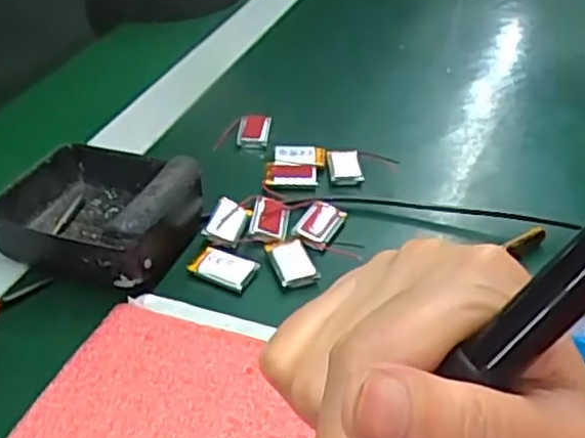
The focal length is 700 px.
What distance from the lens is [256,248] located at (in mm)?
369

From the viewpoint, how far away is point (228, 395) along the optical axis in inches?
11.34

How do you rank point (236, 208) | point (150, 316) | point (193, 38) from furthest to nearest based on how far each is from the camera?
point (193, 38)
point (236, 208)
point (150, 316)

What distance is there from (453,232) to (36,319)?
22.9 cm

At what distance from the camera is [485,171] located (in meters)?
0.443

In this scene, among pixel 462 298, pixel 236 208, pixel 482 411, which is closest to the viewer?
pixel 482 411

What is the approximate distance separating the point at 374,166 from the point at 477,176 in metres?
0.065

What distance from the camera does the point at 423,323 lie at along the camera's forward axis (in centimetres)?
15.9

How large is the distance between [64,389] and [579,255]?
8.60 inches

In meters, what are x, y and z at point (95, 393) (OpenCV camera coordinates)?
(-0.081, 0.072, 0.287)

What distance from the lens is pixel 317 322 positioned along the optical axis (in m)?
0.185

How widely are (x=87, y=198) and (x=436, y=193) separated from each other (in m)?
0.206

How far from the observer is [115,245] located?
1.053 ft

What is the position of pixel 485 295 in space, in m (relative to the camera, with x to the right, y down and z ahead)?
(0.044, 0.018, 0.163)

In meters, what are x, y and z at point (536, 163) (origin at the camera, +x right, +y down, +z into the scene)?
(0.156, -0.036, 0.455)

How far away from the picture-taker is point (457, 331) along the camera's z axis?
0.518 feet

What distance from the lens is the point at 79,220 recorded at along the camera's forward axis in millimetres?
385

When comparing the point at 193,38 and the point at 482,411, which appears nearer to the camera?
the point at 482,411

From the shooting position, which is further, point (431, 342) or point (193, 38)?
point (193, 38)

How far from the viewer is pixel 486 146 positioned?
46.0 centimetres

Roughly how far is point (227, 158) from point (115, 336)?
162mm

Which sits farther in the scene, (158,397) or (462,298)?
(158,397)

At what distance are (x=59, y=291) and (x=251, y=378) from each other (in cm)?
11.7
